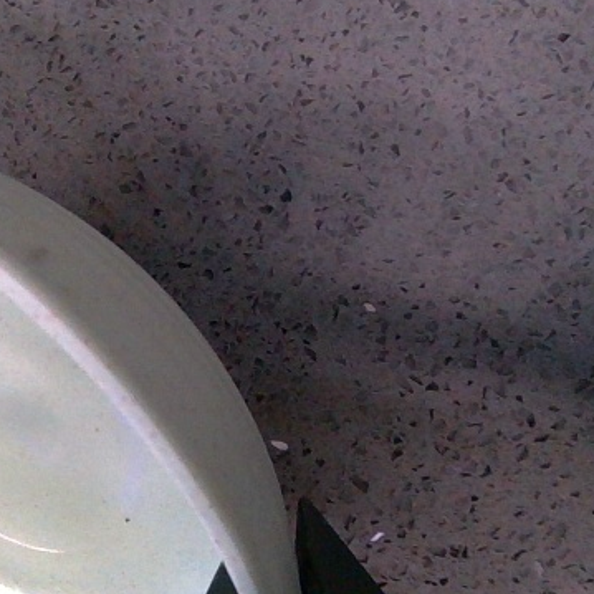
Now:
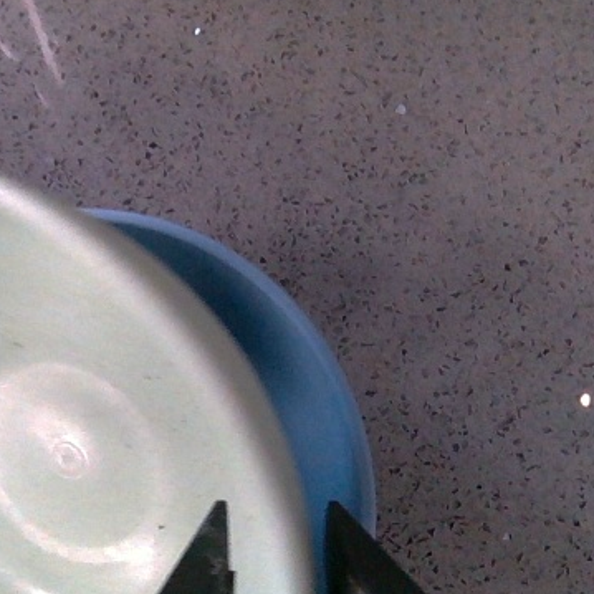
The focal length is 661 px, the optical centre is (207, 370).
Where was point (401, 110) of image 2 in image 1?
out of view
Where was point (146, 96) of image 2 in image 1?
out of view
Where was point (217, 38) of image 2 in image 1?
out of view
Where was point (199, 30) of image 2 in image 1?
out of view
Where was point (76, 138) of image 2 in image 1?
out of view
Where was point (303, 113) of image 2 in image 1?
out of view
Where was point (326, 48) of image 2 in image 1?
out of view
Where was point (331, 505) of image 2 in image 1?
on the gripper
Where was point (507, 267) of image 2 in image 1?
out of view
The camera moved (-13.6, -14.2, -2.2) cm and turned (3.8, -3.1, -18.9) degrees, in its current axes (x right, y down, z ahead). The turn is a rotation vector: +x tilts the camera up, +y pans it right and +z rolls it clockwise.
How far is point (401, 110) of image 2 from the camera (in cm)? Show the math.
Same point in image 1: out of view, so can't triangulate
Estimated depth ≈ 21.2 cm
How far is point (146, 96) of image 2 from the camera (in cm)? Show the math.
Same point in image 1: out of view, so can't triangulate
Estimated depth ≈ 22.3 cm
